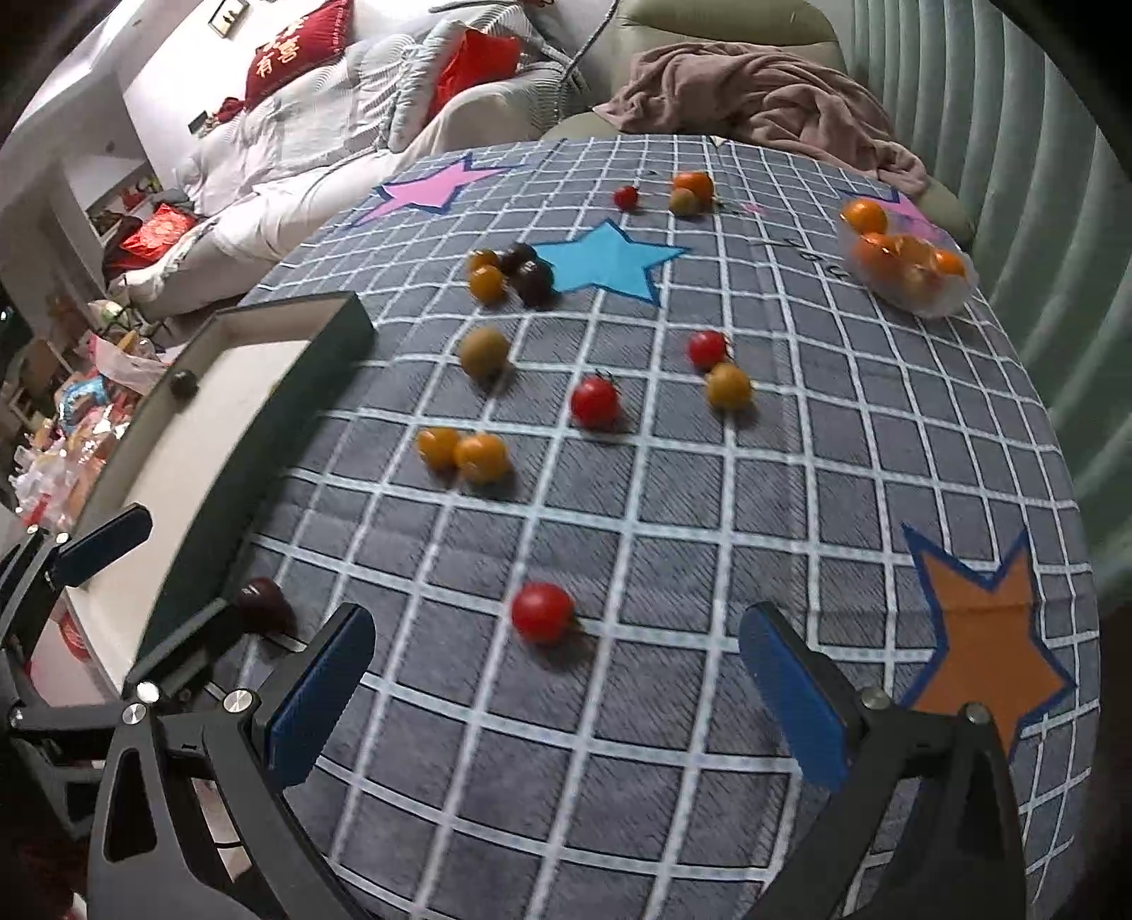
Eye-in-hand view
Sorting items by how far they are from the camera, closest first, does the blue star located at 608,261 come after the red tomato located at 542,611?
Yes.
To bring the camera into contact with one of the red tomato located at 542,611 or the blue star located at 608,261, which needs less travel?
The red tomato.
